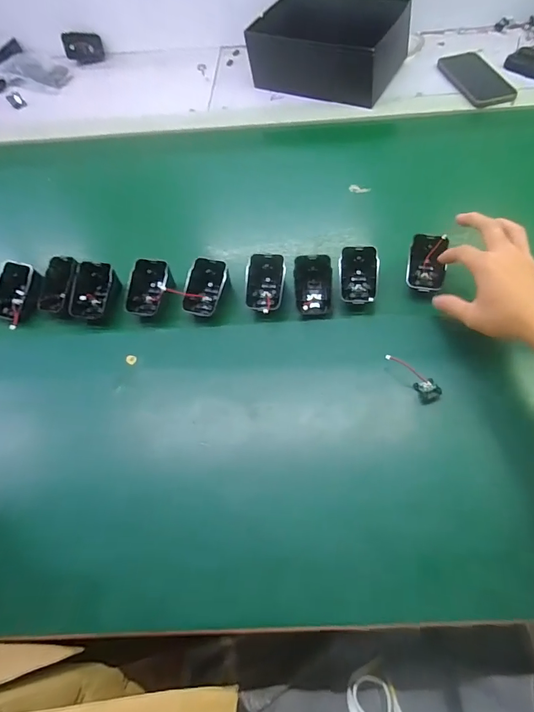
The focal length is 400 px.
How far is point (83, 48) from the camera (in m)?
0.78
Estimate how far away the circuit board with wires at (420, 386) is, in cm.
41.1
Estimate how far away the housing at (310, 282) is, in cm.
47.5
